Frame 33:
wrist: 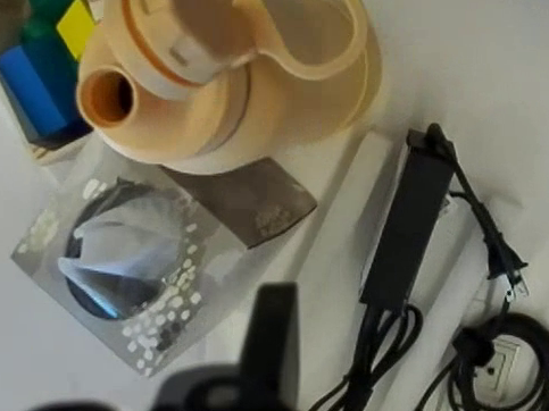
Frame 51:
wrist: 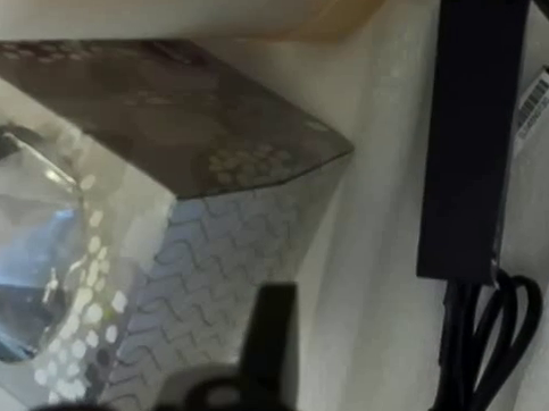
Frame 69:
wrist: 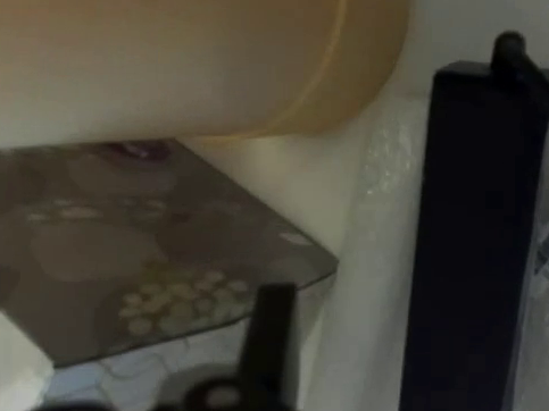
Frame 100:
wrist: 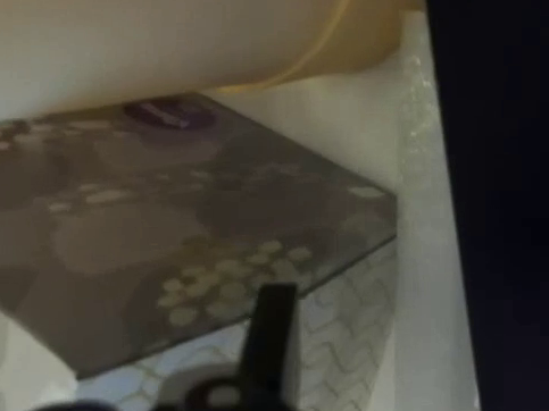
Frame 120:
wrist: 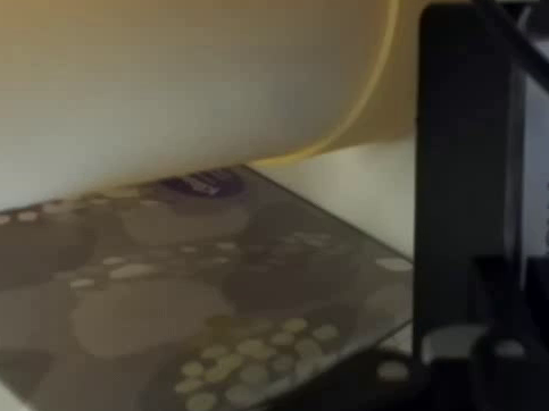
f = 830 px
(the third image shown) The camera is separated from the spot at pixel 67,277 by 9.0 in.
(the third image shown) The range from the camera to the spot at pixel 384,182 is 10.0 in.
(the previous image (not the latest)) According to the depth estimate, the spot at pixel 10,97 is 6.1 in from the camera.
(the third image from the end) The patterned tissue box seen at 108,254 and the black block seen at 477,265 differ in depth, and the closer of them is the black block.
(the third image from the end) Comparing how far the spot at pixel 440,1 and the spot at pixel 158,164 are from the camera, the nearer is the spot at pixel 440,1.
